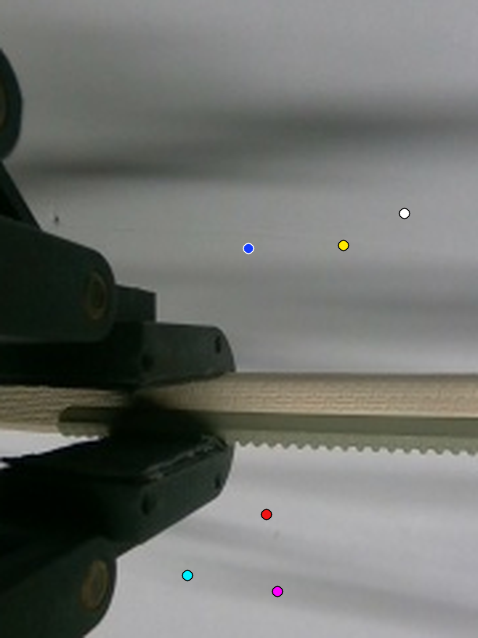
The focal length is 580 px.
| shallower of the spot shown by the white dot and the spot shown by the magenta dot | spot shown by the white dot |
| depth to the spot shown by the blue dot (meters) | 0.15 |
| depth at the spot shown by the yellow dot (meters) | 0.15 |
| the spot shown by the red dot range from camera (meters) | 0.20 |
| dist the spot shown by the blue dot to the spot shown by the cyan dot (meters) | 0.14 |
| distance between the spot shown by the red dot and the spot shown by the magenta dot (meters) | 0.04 |
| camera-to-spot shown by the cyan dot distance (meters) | 0.23 |
